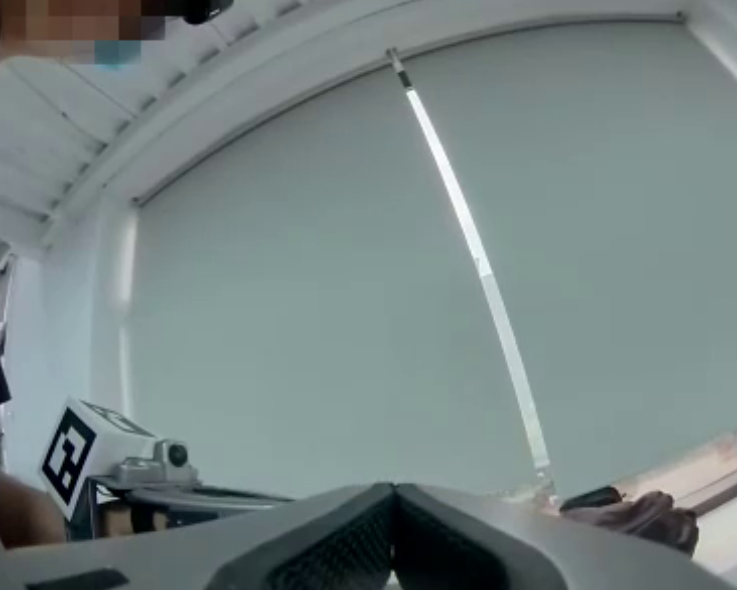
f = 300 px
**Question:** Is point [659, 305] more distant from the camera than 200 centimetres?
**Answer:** no

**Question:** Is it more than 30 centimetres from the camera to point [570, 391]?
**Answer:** yes

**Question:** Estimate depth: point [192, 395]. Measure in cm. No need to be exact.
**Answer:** I'd estimate 115 centimetres.

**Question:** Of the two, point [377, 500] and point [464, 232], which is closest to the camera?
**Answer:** Point [377, 500] is nearer.

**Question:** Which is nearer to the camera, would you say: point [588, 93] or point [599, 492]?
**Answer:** The nearer one is point [599, 492].

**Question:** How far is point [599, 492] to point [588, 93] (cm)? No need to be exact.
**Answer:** 148 centimetres or so.

